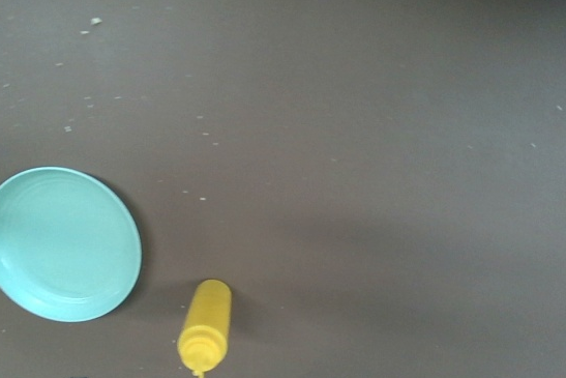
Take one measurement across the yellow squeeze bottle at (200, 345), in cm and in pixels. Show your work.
Real span ≈ 4.8 cm
Opposite edges: (178, 340), (225, 352)
Span in pixels = √((225 − 178)² + (352 − 340)²) = 49 px
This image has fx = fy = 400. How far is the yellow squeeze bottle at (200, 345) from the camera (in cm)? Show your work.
Distance from the camera = focal length × real span ÷ span in pixels = 400 × 4.8 ÷ 49 = 39.2 cm
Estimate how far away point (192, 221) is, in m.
0.499
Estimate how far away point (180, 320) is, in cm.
53.9
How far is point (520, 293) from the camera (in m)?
0.513
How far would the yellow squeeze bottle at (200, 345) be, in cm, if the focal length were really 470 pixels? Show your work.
Distance from the camera = focal length × real span ÷ span in pixels = 470 × 4.8 ÷ 49 = 46.0 cm
